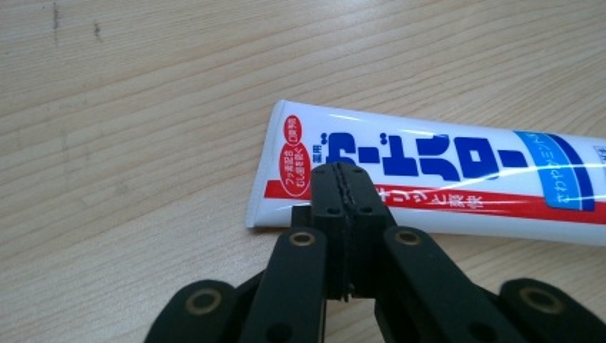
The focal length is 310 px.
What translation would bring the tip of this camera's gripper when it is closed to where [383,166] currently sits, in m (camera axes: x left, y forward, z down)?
(-0.020, 0.002, -0.009)

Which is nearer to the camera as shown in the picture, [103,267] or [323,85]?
[103,267]

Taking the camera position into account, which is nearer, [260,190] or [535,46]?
[260,190]

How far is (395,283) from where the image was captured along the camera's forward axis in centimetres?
6.5

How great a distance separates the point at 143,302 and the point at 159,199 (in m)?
0.040

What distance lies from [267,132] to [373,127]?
47 millimetres

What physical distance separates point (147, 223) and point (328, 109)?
90mm

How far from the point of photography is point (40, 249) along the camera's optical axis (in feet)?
0.395

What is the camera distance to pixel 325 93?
0.513 feet

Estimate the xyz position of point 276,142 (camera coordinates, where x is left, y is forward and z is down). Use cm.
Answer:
(1.1, 13.2, -1.3)

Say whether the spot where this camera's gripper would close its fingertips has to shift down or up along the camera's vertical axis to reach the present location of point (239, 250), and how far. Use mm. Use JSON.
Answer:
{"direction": "down", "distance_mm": 24}

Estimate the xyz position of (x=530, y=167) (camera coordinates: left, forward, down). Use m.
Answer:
(-0.079, 0.107, -0.001)

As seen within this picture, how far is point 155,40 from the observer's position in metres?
0.169

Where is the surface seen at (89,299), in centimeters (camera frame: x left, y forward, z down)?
(7.9, 11.3, 4.7)

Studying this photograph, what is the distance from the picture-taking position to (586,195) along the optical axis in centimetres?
10.3

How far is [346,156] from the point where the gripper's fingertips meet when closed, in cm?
1.7

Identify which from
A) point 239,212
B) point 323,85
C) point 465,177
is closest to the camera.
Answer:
point 465,177

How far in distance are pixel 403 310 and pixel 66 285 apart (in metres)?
0.122

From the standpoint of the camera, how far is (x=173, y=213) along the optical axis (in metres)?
0.128

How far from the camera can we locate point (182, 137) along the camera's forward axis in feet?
0.471

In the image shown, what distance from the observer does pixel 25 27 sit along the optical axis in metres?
0.171

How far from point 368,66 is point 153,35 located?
11.9 centimetres

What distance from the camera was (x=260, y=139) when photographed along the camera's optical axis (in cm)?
14.4

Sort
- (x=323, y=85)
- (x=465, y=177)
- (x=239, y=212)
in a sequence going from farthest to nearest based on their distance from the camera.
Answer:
(x=323, y=85), (x=239, y=212), (x=465, y=177)

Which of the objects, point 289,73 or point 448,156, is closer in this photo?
point 448,156

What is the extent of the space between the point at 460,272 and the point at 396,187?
53 mm

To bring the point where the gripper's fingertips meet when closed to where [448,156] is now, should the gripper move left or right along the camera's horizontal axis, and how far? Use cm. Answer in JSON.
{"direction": "right", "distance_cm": 4.3}
